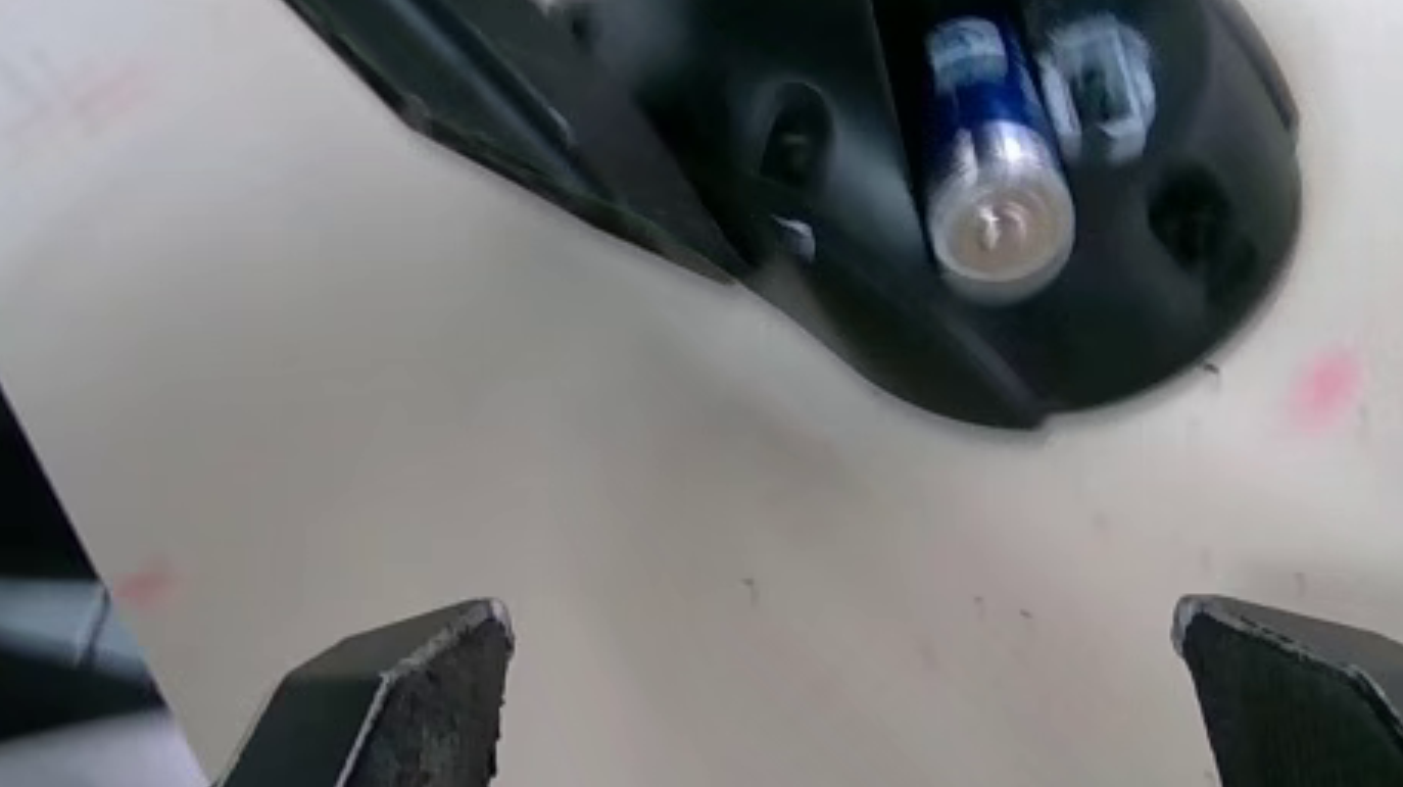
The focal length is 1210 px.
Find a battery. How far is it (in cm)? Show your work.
Location: (994, 203)
Opposite edges: (1000, 22), (1000, 301)
Size in pixels = 301 − 22 = 279 px
Real size ≈ 3.0 cm
Distance = focal length × real size / size in pixels = 1210 × 3.0 / 279 = 13.0 cm
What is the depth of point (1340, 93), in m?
0.141
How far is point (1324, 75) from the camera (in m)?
0.143
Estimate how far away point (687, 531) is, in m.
0.146
